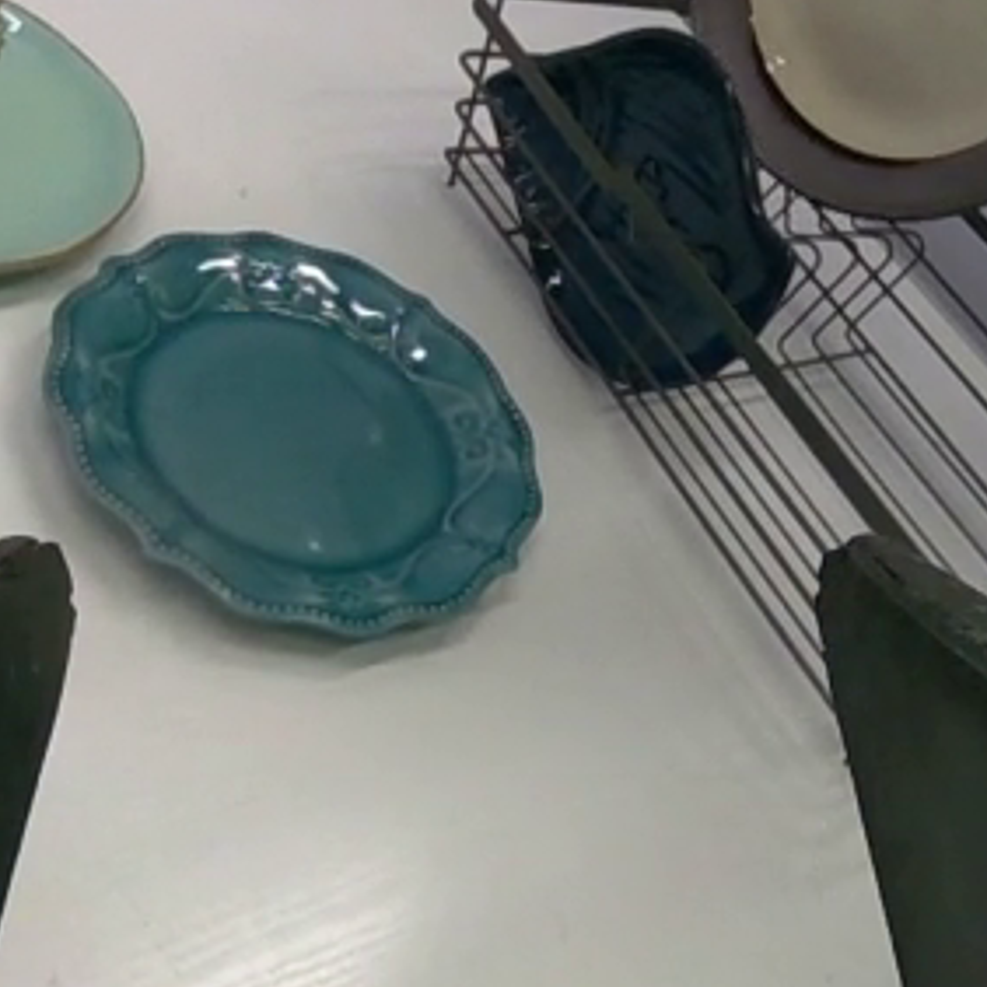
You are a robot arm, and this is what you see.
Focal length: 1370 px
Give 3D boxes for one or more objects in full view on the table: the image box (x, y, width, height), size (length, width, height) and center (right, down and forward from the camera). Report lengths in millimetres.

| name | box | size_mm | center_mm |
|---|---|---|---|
| teal scalloped plate | [46, 234, 496, 403] | [195, 184, 20] | [-77, -25, 551] |

